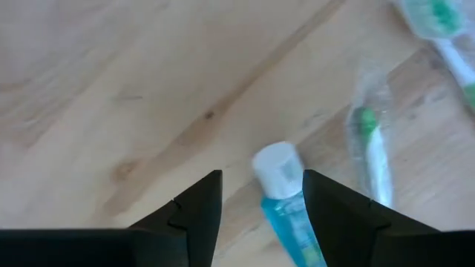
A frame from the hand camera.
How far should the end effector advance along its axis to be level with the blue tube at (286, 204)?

1.5 centimetres

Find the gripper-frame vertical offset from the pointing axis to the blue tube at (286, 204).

down 2.6 centimetres

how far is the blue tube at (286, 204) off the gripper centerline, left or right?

right 1.6 centimetres

